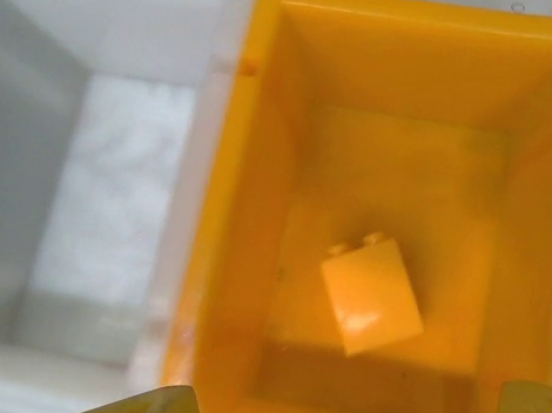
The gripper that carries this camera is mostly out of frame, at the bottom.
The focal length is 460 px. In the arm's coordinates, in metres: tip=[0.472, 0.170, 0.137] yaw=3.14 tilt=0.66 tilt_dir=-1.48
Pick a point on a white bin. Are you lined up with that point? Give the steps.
White bin: pixel (100, 61)
Where the gripper would land, going straight down: (364, 364)
Error right in the image ≈ -0.126 m
Error up in the image ≈ 0.146 m
Image right, in the arm's axes = (cos(yaw), sin(yaw)) = (cos(3.14), sin(3.14)) = (-1.000, 0.002)
Image up, in the arm's axes = (-sin(yaw), cos(yaw)) = (-0.002, -1.000)
Move = error right × image right + error up × image up = -0.126 × (-1.000, 0.002) + 0.146 × (-0.002, -1.000) = (0.126, -0.146) m
Goal = tip + move = (0.472, 0.170) + (0.126, -0.146) = (0.598, 0.024) m
Length of the move = √(0.126² + (-0.146)²) = 0.193 m
Lined up (within 0.02 m)? 0.193 ≥ 0.02, so no
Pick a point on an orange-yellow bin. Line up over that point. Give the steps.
Orange-yellow bin: pixel (439, 126)
Where the gripper would land, going straight down: (364, 364)
Error right in the image ≈ 0.040 m
Error up in the image ≈ 0.111 m
Image right, in the arm's axes = (cos(yaw), sin(yaw)) = (cos(3.14), sin(3.14)) = (-1.000, 0.002)
Image up, in the arm's axes = (-sin(yaw), cos(yaw)) = (-0.002, -1.000)
Move = error right × image right + error up × image up = 0.040 × (-1.000, 0.002) + 0.111 × (-0.002, -1.000) = (-0.040, -0.111) m
Goal = tip + move = (0.472, 0.170) + (-0.040, -0.111) = (0.432, 0.059) m
Length of the move = √((-0.040)² + (-0.111)²) = 0.118 m
Already lined up (within 0.02 m)? 0.118 ≥ 0.02, so no
